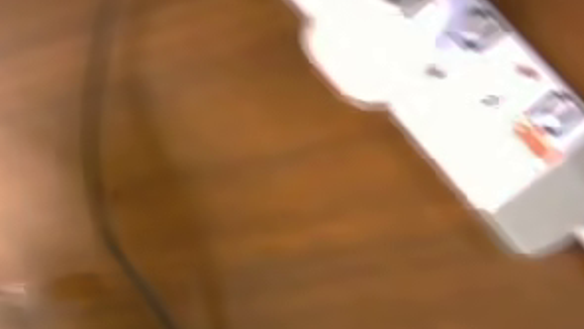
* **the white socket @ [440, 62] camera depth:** 0.326 m
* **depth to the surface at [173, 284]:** 0.364 m
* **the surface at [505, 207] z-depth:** 0.325 m
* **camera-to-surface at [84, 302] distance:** 0.368 m
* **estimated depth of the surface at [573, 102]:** 0.332 m
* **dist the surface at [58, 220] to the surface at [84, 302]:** 0.052 m
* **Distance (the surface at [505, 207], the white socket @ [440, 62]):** 0.075 m
